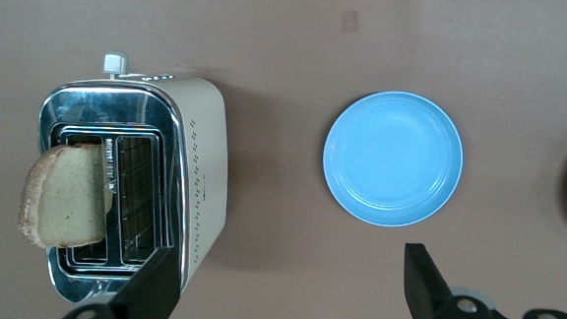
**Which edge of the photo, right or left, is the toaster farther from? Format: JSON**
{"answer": "right"}

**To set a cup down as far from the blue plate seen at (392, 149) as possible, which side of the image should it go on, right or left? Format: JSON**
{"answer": "left"}

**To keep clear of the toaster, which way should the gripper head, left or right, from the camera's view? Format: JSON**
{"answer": "right"}

